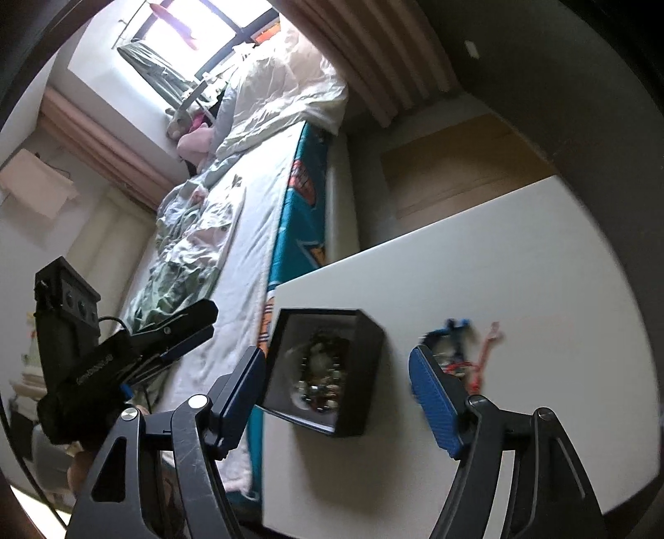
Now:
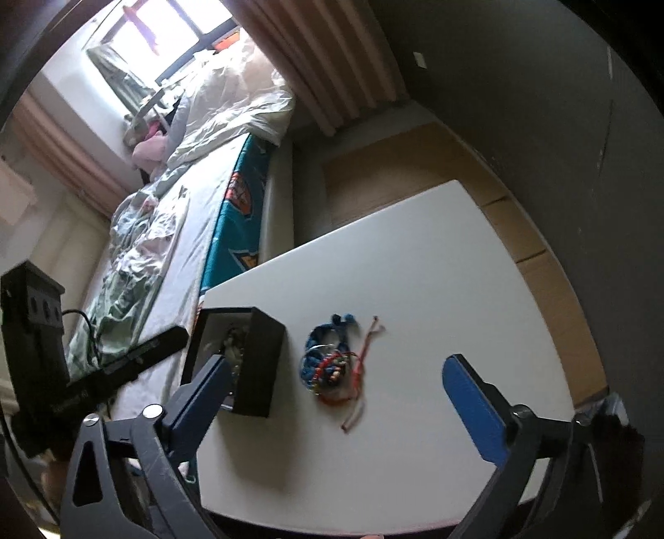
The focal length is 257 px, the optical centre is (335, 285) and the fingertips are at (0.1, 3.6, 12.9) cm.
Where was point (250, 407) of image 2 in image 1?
[348, 427]
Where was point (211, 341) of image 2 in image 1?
[294, 346]
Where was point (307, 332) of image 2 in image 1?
[415, 338]
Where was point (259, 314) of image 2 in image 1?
[363, 318]
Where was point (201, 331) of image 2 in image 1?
[281, 333]
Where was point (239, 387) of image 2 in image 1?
[341, 403]
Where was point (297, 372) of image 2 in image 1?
[402, 384]
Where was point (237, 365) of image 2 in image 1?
[328, 376]
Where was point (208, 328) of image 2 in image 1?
[290, 331]
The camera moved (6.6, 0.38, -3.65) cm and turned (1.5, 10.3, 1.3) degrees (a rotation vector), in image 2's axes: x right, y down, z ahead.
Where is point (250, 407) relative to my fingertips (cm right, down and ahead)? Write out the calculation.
In image 1: (348, 427)
Lens distortion: too large to triangulate
Estimated depth ≈ 23.1 cm
Right of the camera ≈ -8.7 cm
Down from the camera ≈ 12.5 cm
From the fingertips = (right, down, depth) - fingertips = (-8.7, 12.5, 23.1) - (0.1, 3.6, 12.9) = (-8.8, 8.9, 10.2) cm
Would the fingertips close on that exact spot? no
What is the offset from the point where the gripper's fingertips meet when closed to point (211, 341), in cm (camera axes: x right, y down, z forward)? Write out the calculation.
In image 1: (294, 346)
Lens distortion: too large to triangulate
Estimated depth ≈ 29.7 cm
Right of the camera ≈ -15.9 cm
Down from the camera ≈ 7.2 cm
From the fingertips = (right, down, depth) - fingertips = (-15.9, 7.2, 29.7) - (0.1, 3.6, 12.9) = (-16.0, 3.6, 16.8) cm
Would the fingertips close on that exact spot? no
